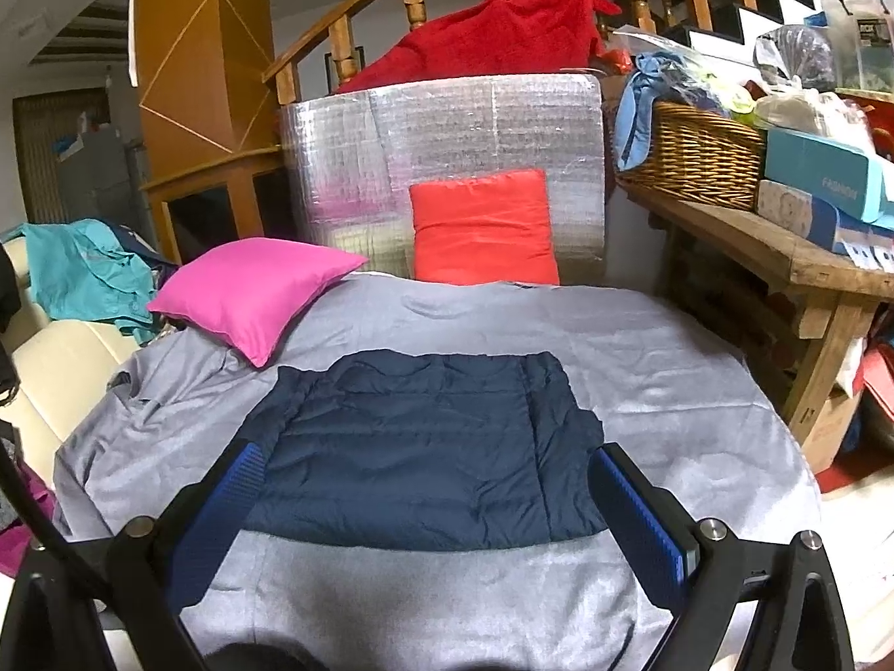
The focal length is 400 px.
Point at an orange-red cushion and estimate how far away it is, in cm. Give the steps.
Position in the image: (482, 231)
Edge pixels: (414, 232), (551, 226)
Size in the image = sqrt((551 - 414)^2 + (232 - 226)^2) = 137 px
Physical size: about 38.2 cm
Depth = focal length * physical size / size in the image = 400 * 38.2 / 137 = 111.5 cm
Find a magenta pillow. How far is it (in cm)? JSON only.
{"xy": [252, 296], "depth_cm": 75.4}
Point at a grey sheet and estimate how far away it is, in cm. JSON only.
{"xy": [645, 362], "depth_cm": 61.7}
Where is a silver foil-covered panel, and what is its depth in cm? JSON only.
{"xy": [482, 126], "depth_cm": 104.7}
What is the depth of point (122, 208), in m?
3.274
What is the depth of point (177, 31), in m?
0.793
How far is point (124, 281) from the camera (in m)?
0.807
